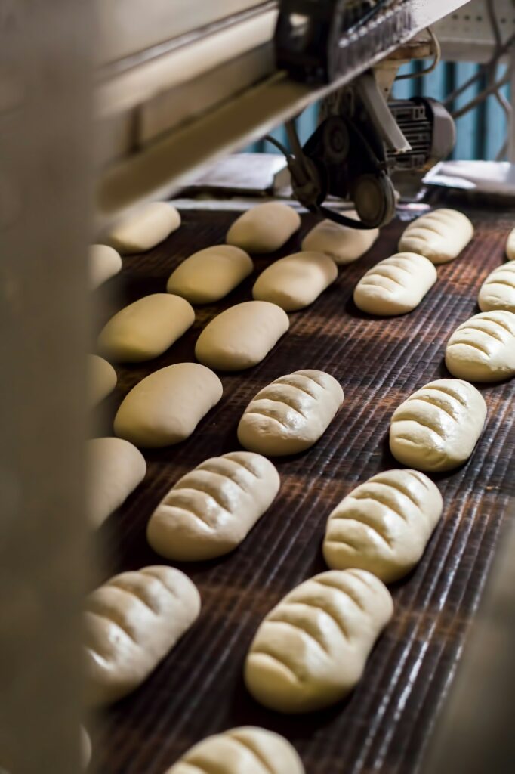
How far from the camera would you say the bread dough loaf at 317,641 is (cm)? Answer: ~173.8 cm.
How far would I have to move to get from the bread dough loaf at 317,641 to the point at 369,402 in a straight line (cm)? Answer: ~59.5 cm.
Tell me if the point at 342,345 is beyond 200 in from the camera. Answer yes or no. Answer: No.
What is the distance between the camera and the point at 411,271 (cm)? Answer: ~254.6 cm.
